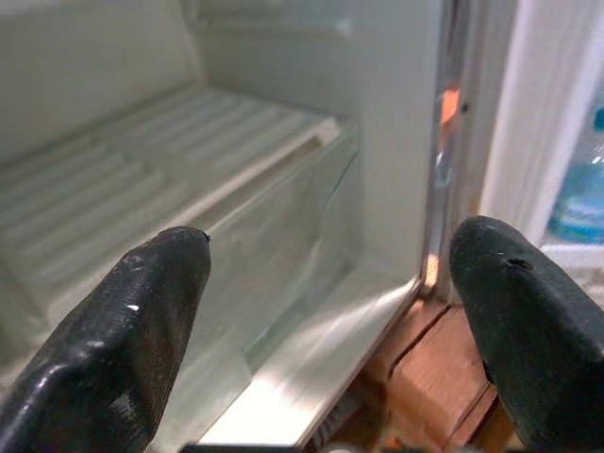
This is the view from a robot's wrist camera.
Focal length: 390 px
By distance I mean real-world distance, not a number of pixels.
how far is it point (89,251) to point (241,396)
Answer: 246 mm
Of point (89,251) and point (431,235), which lies nearer to the camera?
Answer: point (89,251)
Please tell me whether point (95,298) or point (86,171) is farther from the camera.
Answer: point (86,171)
Measured from the camera, is point (281,168) farther than point (241,396)? Write 1 for yes and 0 for no.
Answer: 0
What depth would a depth sensor at the camera report for point (500,341)?
Answer: 76 mm
I'd like to know the distance between point (86,171) and point (281,168).
Answer: 165 mm
